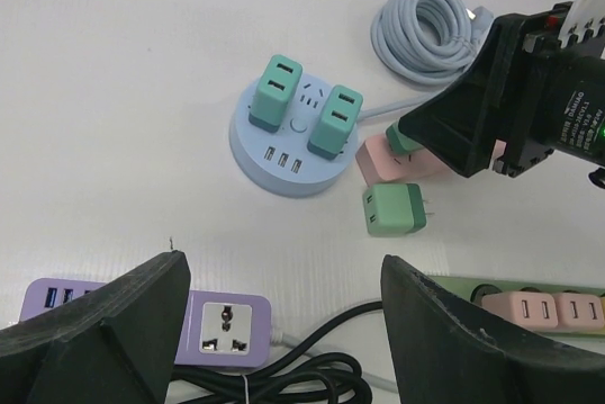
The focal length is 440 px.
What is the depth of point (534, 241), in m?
0.434
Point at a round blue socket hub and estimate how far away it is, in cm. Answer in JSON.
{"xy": [276, 160], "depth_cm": 35.3}
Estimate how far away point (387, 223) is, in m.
0.367
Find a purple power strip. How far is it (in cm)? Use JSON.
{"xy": [226, 326], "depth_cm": 30.0}
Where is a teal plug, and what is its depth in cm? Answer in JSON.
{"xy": [276, 89], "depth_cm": 32.0}
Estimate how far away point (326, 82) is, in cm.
42.9
